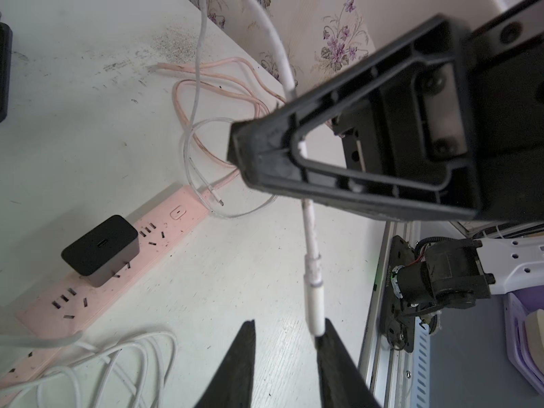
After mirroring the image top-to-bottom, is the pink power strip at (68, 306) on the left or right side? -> left
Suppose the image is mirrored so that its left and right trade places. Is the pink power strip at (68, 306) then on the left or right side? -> right
